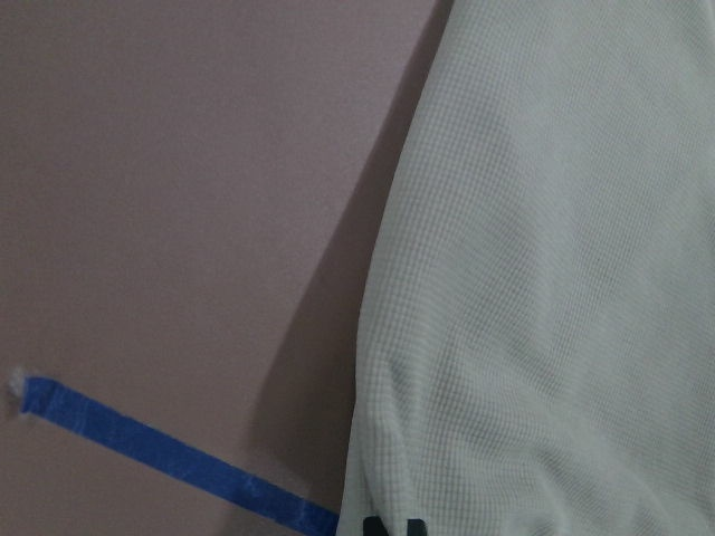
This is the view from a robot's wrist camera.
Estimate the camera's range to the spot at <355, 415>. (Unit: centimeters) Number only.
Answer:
16.6
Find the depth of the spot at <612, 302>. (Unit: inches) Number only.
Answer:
9.0
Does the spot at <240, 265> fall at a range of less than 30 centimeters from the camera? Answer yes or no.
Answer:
yes
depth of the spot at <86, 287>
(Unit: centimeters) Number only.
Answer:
14.5
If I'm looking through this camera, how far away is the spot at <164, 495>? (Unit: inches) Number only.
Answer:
6.1
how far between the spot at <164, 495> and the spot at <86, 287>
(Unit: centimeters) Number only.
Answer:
6.6
